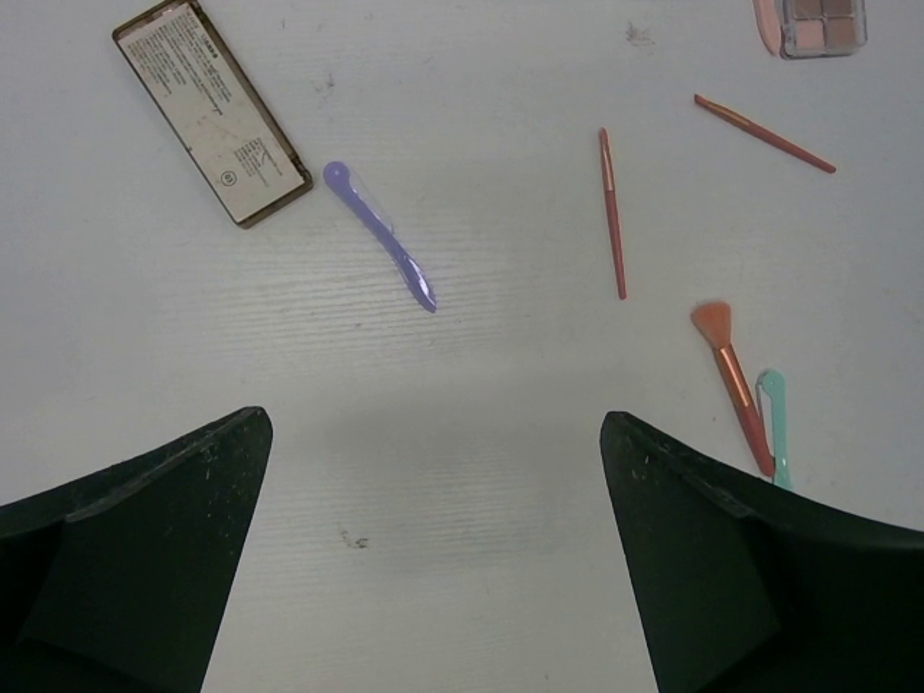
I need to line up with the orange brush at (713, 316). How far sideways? In the left-right direction, the orange brush at (713, 316) is displaced from the claw by 6.5 in to the right.
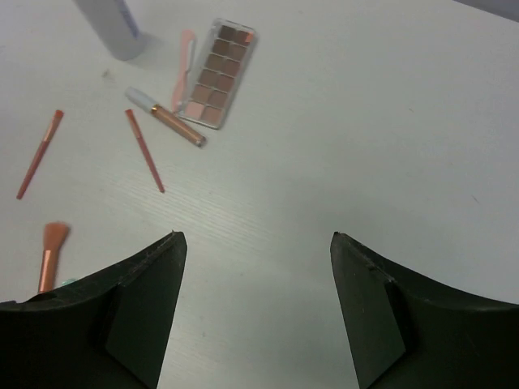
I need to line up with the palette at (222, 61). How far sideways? In the left-right direction, the palette at (222, 61) is displaced from the claw by 1.6 in to the left.
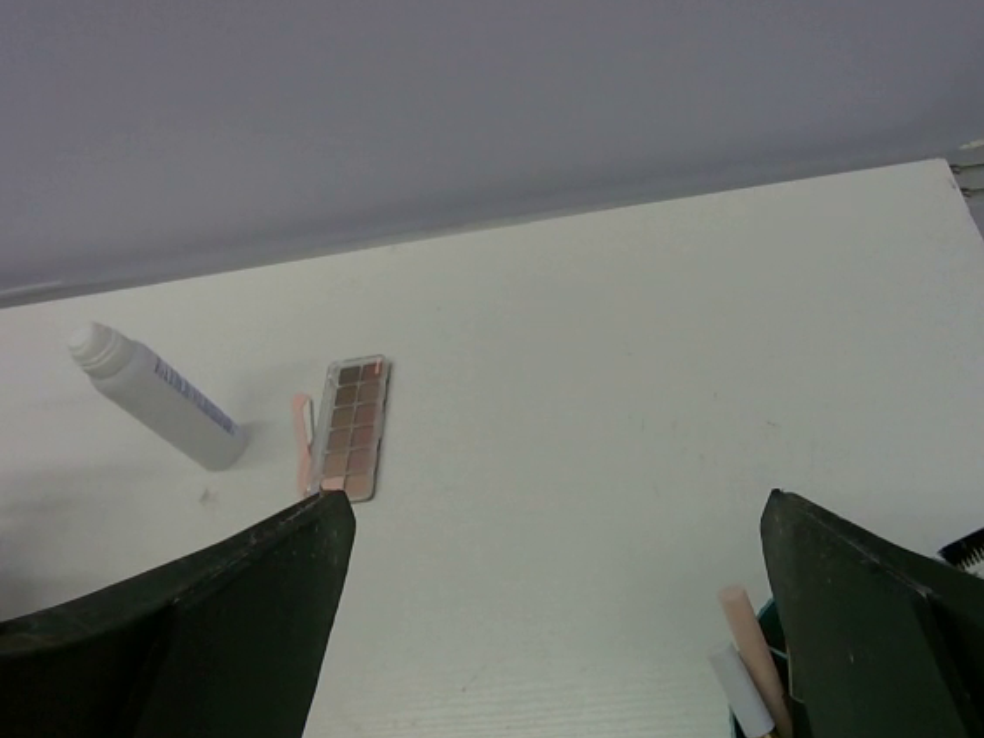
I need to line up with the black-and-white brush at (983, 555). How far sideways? In the left-right direction, the black-and-white brush at (983, 555) is displaced from the claw by 7.4 in to the right.
